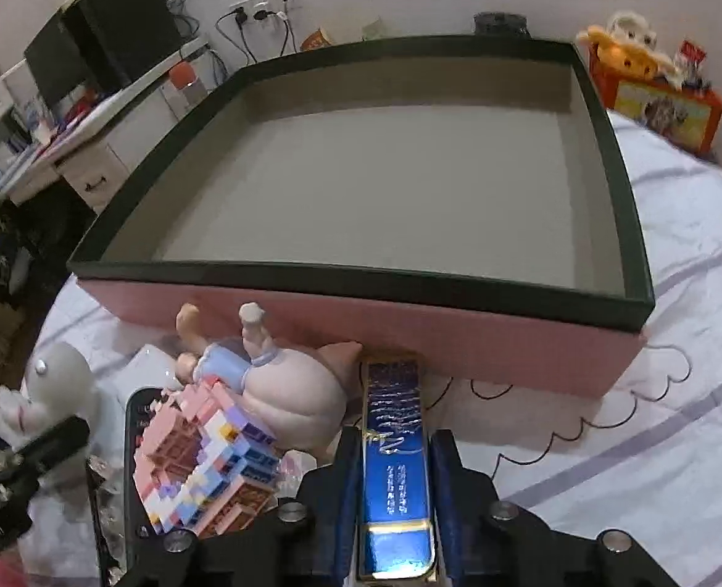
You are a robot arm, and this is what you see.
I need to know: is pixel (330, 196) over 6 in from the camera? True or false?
True.

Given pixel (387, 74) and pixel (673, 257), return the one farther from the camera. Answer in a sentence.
Comparing pixel (673, 257) and pixel (387, 74), the more distant object is pixel (387, 74).

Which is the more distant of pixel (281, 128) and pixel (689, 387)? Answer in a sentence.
Comparing pixel (281, 128) with pixel (689, 387), the object at greater depth is pixel (281, 128).

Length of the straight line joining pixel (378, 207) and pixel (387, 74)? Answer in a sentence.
The real-world distance between pixel (378, 207) and pixel (387, 74) is approximately 5.6 in.

